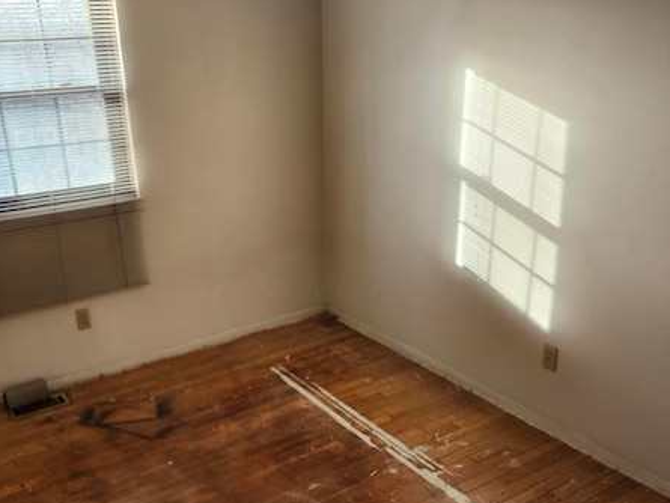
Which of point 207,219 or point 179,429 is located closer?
point 179,429

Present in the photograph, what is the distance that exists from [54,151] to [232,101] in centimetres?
97

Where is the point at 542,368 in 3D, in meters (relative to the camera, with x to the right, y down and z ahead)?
(0.89, 0.50, 2.81)

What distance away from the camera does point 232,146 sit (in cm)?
352

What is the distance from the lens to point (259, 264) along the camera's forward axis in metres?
3.81

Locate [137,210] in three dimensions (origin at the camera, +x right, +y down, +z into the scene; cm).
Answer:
(-102, -21, 327)

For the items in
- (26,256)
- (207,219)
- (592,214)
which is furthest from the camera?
(207,219)

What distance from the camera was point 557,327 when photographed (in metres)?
2.70

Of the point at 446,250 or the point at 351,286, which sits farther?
the point at 351,286

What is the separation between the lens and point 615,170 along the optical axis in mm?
2384

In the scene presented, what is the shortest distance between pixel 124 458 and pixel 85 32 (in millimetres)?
1949

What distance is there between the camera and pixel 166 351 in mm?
3562

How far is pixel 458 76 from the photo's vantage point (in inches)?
116

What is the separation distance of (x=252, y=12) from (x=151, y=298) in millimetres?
1621

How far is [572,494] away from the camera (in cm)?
241

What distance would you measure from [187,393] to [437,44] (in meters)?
2.06

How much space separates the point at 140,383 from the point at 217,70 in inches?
66.8

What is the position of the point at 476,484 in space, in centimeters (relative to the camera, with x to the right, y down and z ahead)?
(54, 90, 247)

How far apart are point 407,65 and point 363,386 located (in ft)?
5.24

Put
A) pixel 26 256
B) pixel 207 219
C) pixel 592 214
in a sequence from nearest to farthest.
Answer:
pixel 592 214 → pixel 26 256 → pixel 207 219

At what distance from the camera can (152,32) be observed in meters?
3.13

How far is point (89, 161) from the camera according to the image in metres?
3.09

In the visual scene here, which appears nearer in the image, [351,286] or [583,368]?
[583,368]
